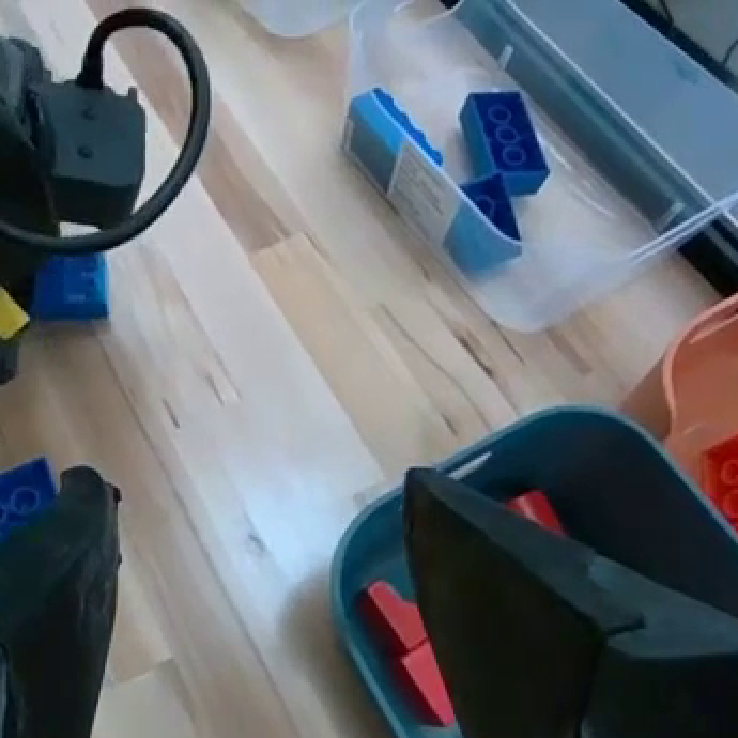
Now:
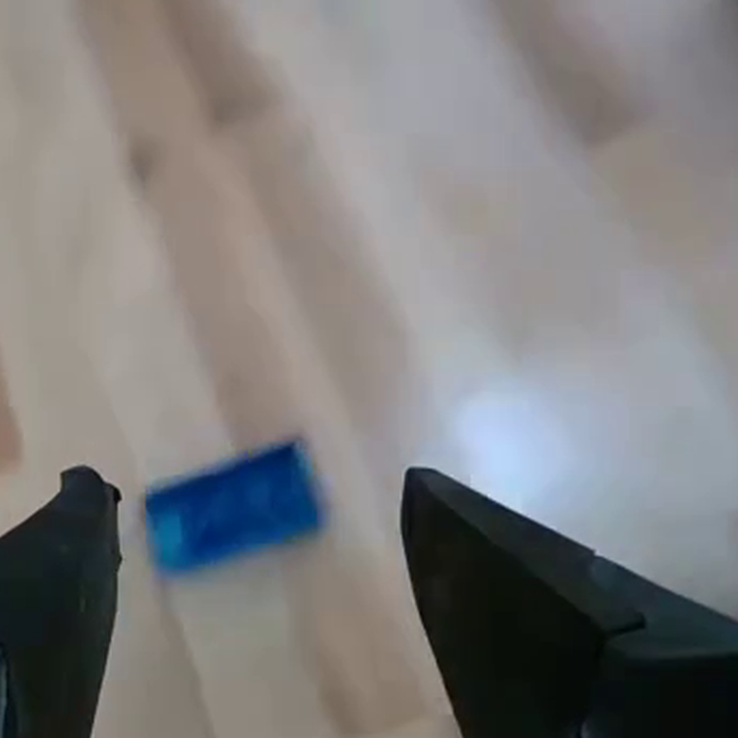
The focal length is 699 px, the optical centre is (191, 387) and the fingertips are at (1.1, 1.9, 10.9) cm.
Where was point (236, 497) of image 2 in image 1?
out of view
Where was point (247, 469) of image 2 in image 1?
[11, 485]
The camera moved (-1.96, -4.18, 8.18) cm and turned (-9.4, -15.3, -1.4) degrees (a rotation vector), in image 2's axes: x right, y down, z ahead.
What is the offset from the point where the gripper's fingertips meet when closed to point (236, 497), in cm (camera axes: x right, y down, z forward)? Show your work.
Match in image 1: out of view, so can't triangulate
Estimated depth ≈ 26.1 cm
Right of the camera = (x - centre x) × depth / focal length = (236 - 191) × 26.1 / 699 = 1.7 cm
Down from the camera = (y - centre y) × depth / focal length = (497 - 387) × 26.1 / 699 = 4.1 cm
Offset = (right, down, depth) - fingertips = (1.7, 4.1, 26.1) - (1.1, 1.9, 10.9) = (0.6, 2.2, 15.2) cm
Is that point where the fingertips would close? no
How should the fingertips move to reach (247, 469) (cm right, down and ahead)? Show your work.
Match in image 1: (11, 485)
Lens distortion: small
Without the rotation = (11, 485) rotated by (9.4, 15.3, 1.4) degrees = (202, 366)
Disparity in y = 366 - 469 = -103 px
Pixels from centre = 366 - 387 = -21 px
Depth = (focal length × move down - pixels from centre × move ahead) / disparity = (699 × (-4.18) - (-21) × 8.18) / (-103) = (-2921.82 - (-171.78)) / (-103) = -2750.04 / (-103) = 26.7 cm
Right of the camera = (x - centre x) × depth / focal length = (247 - 191) × 26.7 / 699 = 2.1 cm
Down from the camera = (y - centre y) × depth / focal length = (469 - 387) × 26.7 / 699 = 3.1 cm
Offset = (right, down, depth) - fingertips = (2.1, 3.1, 26.7) - (1.1, 1.9, 10.9) = (1.0, 1.2, 15.8) cm
Is that point where the fingertips would close? no
